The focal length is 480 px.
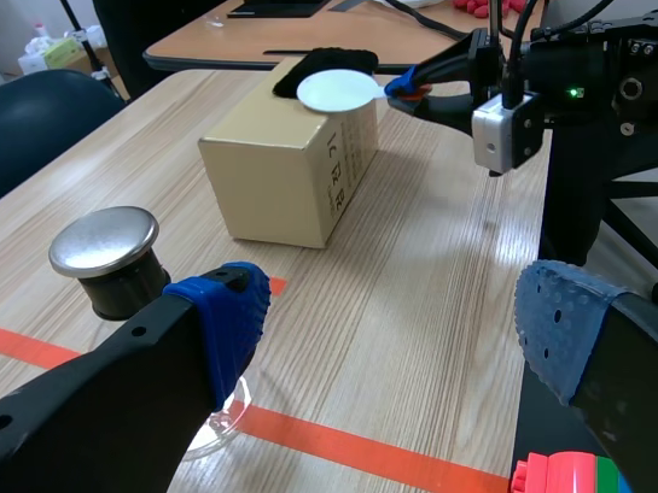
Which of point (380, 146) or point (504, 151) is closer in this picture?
point (504, 151)

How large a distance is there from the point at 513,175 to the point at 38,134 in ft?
1.971

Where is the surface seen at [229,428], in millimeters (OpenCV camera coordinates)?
(-65, 121, 312)

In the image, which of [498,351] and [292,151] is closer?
[498,351]

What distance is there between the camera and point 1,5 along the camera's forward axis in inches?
79.45

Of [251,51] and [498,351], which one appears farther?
[251,51]

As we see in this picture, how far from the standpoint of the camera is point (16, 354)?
38.9 centimetres

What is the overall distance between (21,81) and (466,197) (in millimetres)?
615

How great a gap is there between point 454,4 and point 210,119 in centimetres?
51.1

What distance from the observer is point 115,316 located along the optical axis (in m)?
0.241

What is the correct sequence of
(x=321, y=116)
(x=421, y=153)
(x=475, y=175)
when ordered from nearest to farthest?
(x=321, y=116), (x=475, y=175), (x=421, y=153)

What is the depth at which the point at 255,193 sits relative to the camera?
410mm

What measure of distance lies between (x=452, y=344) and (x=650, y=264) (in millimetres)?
1240

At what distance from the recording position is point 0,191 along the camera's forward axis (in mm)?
601

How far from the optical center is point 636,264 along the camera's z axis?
128.0 centimetres

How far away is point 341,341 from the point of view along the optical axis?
1.151 ft

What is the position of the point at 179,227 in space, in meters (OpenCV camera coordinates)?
(-0.149, -0.019, 0.484)

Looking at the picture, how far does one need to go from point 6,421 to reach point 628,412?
0.342 ft

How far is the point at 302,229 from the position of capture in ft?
1.377

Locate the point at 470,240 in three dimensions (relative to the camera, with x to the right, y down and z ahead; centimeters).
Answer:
(12.3, -0.5, 41.0)

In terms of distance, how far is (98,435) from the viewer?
0.246 ft

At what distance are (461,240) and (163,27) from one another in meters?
0.940

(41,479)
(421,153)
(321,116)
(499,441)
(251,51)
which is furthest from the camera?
(251,51)
